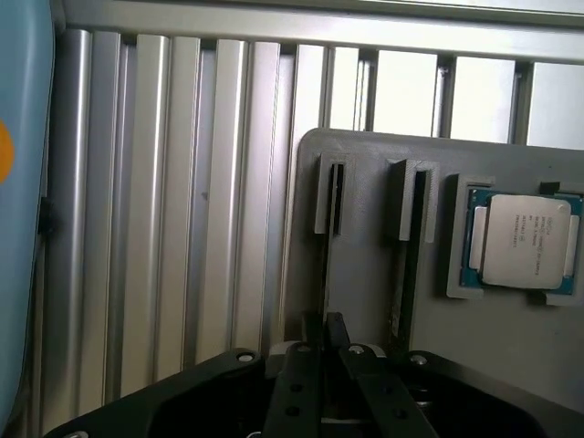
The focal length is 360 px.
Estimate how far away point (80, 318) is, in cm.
18.4
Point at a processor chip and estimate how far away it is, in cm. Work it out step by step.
Position in the image: (527, 227)
Opposite edges: (519, 287), (531, 196)
Size in the image = √((531 − 519)² + (287 − 196)²) = 92 px
Physical size ≈ 4.2 cm
Depth = focal length × physical size / size in the image = 360 × 4.2 / 92 = 16.4 cm
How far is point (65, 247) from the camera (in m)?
0.181
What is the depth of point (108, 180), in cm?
18.2
